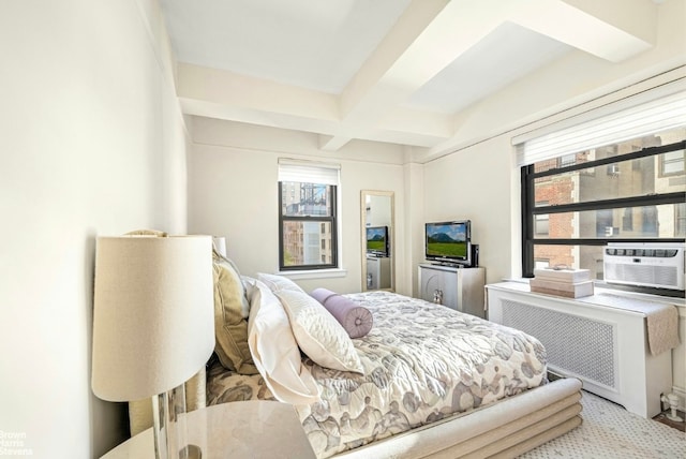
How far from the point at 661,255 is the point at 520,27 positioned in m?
1.88

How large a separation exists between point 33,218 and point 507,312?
320cm

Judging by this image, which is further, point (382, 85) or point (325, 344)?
point (382, 85)

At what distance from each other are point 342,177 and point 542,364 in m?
3.02

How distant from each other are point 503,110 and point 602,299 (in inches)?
76.1

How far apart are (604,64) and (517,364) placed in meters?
2.31

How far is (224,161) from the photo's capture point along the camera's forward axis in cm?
341

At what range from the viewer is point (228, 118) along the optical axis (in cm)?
287

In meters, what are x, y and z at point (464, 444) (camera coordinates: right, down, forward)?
(0.57, 1.00, 1.33)

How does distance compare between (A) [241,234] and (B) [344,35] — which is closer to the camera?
(B) [344,35]

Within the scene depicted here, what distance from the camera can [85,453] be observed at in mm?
736

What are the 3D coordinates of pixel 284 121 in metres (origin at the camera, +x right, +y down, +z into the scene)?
(-0.60, -1.11, 2.92)

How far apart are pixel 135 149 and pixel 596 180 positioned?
3433 mm

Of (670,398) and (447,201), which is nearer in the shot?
(670,398)

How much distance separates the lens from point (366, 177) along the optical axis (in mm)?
4148

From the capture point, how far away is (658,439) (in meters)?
1.68

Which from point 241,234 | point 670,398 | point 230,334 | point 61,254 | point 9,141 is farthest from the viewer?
point 241,234

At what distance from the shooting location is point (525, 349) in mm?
1701

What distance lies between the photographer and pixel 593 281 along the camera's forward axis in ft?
7.79

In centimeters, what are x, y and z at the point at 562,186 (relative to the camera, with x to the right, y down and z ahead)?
(217, -43, 281)

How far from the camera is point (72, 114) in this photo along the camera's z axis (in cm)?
71

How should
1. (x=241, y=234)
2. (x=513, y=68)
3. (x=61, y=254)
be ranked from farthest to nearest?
(x=241, y=234)
(x=513, y=68)
(x=61, y=254)

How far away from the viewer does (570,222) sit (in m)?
2.73
